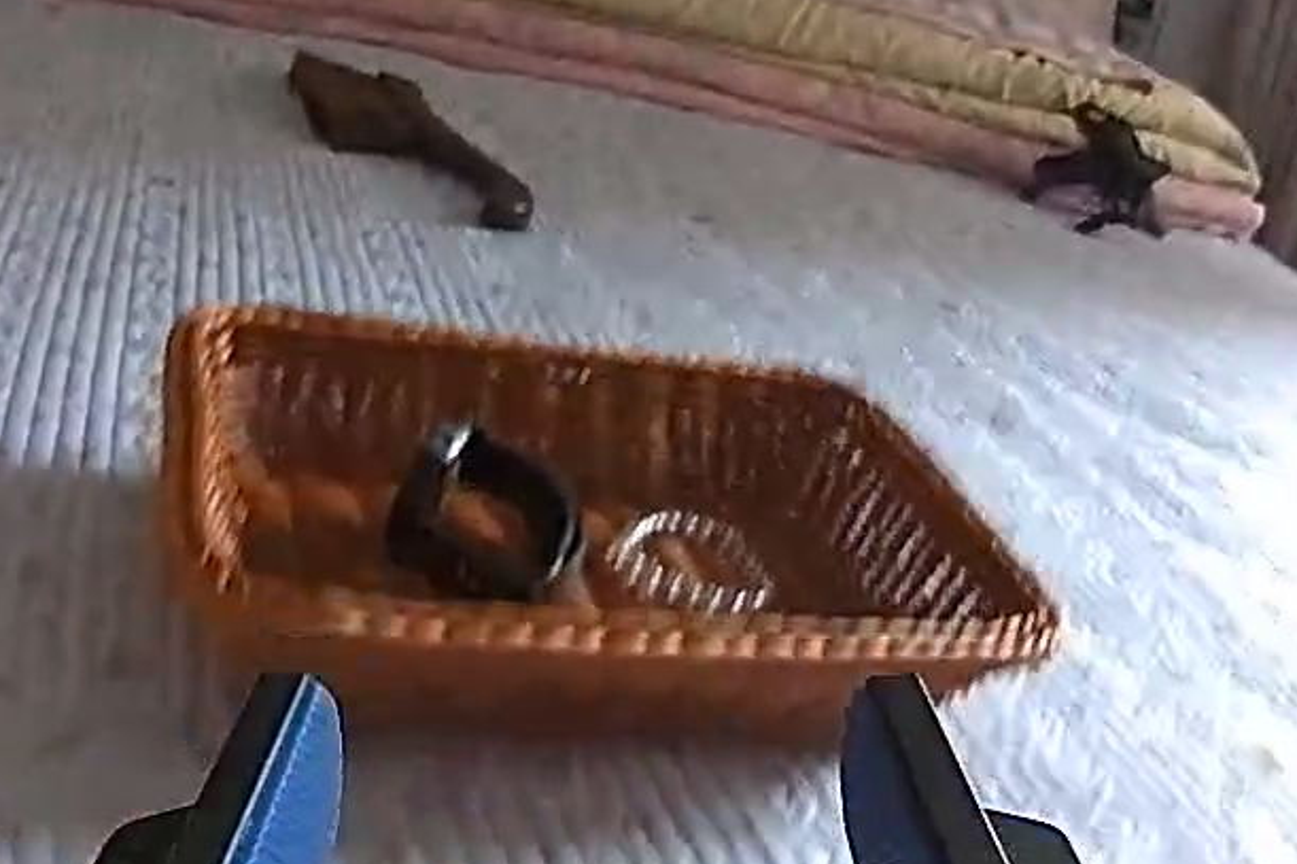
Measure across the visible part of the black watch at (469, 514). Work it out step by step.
Real size ≈ 6.2 cm
Edge pixels: (403, 479), (573, 571)
Apparent size = sqrt((573 - 403)^2 + (571 - 479)^2) = 193 px
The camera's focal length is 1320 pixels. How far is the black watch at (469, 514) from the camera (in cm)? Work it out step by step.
Depth = focal length * real size / apparent size = 1320 * 6.2 / 193 = 42.4 cm
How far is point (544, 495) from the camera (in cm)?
44.0
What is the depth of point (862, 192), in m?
1.229
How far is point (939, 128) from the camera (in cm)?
146.1
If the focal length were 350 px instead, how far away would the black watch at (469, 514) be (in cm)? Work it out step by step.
Depth = focal length * real size / apparent size = 350 * 6.2 / 193 = 11.2 cm
